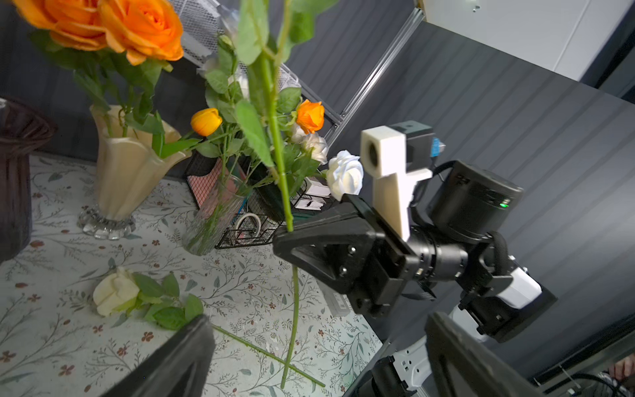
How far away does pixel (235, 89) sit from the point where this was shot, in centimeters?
The camera is 42.7cm from pixel (235, 89).
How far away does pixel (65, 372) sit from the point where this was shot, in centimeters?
The camera is 29.3cm from pixel (65, 372).
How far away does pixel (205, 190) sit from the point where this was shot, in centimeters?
The camera is 72.9cm from pixel (205, 190).
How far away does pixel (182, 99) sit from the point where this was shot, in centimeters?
The camera is 61.0cm from pixel (182, 99).
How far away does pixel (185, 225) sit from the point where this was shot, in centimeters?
The camera is 59.8cm from pixel (185, 225).
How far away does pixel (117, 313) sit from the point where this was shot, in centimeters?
The camera is 37.1cm from pixel (117, 313).
